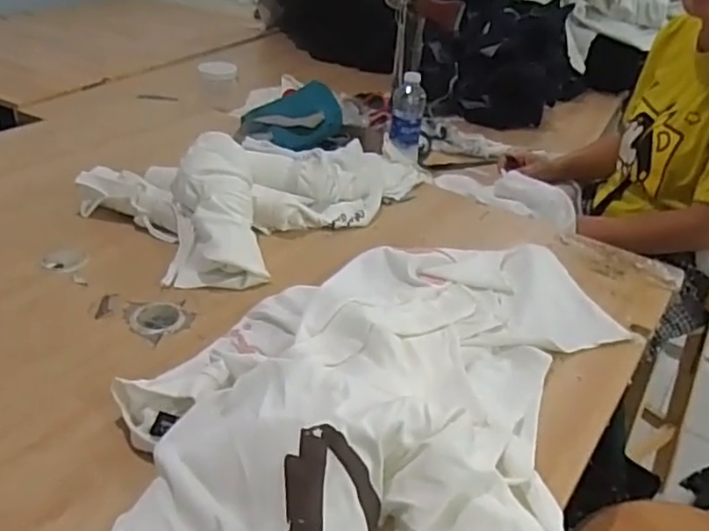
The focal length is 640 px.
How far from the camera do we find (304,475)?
0.494 metres

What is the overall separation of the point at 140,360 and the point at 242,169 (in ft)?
1.078

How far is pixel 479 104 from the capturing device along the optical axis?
5.194 ft

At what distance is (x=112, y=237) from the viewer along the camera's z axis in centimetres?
91.8

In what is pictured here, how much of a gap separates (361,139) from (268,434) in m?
0.847

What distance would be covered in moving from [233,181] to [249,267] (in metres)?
0.135

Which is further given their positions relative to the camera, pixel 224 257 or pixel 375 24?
pixel 375 24

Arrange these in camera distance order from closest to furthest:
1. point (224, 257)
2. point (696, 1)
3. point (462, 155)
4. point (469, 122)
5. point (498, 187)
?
point (224, 257) < point (696, 1) < point (498, 187) < point (462, 155) < point (469, 122)

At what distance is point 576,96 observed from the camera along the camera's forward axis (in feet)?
6.109

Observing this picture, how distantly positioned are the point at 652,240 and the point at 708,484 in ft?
2.907

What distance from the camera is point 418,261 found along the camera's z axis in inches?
35.10

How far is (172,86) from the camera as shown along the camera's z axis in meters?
1.531

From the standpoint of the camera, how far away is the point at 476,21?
5.874 feet

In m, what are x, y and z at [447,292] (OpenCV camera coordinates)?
(0.125, 0.036, 0.866)

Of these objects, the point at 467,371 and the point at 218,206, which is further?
the point at 218,206

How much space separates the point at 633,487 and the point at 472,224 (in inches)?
18.18

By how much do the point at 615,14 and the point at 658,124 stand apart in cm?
93.6

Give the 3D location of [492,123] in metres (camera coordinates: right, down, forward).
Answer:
(0.346, -0.357, 1.605)

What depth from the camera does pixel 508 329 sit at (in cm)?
80.9

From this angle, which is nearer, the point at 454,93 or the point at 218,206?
the point at 218,206

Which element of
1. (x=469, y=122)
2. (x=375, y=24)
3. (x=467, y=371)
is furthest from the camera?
(x=375, y=24)

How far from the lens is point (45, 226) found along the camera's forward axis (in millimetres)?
927

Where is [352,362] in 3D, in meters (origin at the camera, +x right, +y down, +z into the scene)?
(-0.003, 0.102, 0.673)
